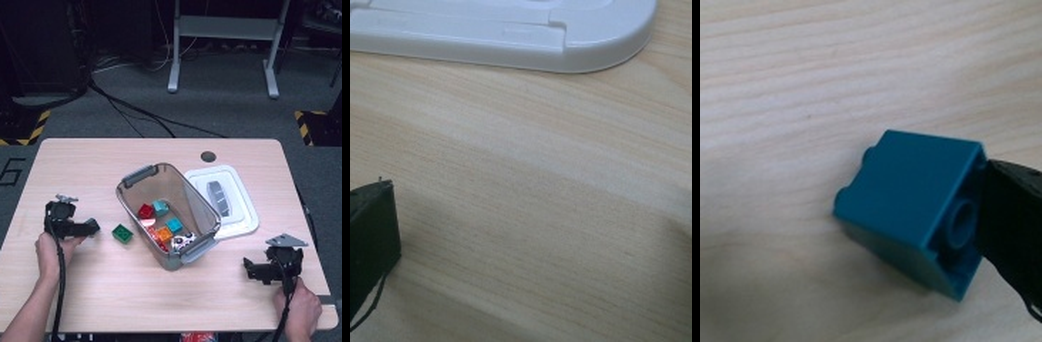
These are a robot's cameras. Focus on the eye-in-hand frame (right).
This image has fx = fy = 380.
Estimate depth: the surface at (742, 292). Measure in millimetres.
About 105 millimetres

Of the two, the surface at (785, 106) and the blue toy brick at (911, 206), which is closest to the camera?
The blue toy brick at (911, 206)

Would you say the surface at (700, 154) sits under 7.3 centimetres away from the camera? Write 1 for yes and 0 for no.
0

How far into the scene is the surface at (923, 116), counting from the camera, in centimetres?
About 13.5 centimetres

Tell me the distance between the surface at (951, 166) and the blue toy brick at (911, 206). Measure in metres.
About 0.016 metres

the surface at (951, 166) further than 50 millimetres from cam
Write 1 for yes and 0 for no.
1

